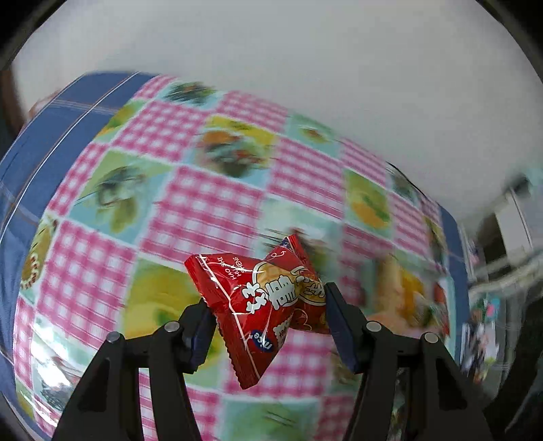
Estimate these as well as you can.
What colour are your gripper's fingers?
Black

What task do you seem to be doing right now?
I seem to be picking up or moving a shiny wrapped packet over the table.

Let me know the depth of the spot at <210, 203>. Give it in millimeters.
242 millimeters.

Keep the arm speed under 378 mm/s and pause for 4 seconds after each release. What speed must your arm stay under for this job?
My arm must stay under 378 mm/s.

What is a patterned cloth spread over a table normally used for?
Covering and protecting the table

